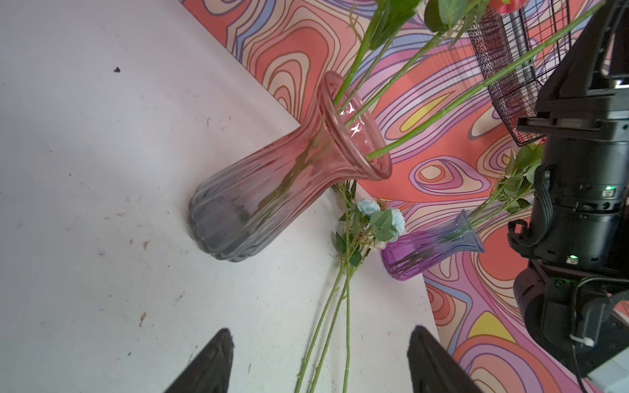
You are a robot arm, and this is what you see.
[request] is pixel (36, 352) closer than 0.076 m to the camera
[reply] No.
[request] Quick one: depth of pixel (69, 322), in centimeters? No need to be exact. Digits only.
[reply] 19
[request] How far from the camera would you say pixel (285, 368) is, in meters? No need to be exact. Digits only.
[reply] 0.32
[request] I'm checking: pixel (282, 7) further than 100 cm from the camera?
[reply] No.
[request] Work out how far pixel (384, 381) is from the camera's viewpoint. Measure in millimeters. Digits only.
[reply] 457
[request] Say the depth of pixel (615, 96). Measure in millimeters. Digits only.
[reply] 170
